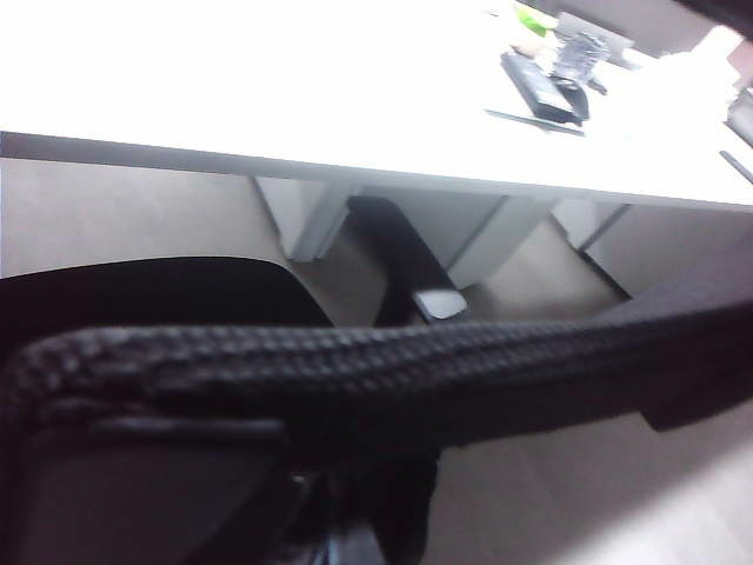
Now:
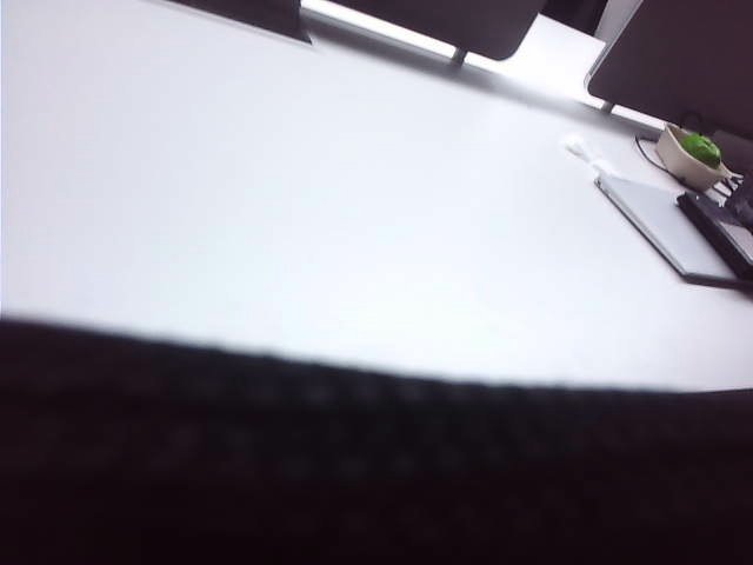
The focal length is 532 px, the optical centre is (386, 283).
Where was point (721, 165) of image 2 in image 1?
[550, 34]
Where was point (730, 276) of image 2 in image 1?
[529, 114]
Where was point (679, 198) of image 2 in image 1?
[501, 56]
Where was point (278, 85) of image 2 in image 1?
out of view
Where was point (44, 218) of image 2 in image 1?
out of view
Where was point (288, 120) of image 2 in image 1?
out of view
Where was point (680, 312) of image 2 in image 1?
[470, 131]
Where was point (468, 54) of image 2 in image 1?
out of view
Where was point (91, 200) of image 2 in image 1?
out of view
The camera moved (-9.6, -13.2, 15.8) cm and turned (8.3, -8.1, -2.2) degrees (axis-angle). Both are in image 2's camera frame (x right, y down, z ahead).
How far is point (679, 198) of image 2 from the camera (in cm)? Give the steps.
Match in image 1: (501, 56)
Lens distortion: small
Without the rotation = (501, 56) rotated by (-8.3, 8.1, 2.2) degrees = (582, 141)
Parallax in x = 582 - 679 = -97 px
Pixels from centre = 582 - 386 = 196 px
Depth = (focal length × move right - pixels from centre × move ahead) / parallax = (532 × (-9.6) - 196 × 15.8) / (-97) = (-5107.2 - 3096.8) / (-97) = -8204 / (-97) = 84.6 cm
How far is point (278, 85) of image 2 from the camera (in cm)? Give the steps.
Match in image 1: out of view, so can't triangulate
Depth ≈ 60.4 cm
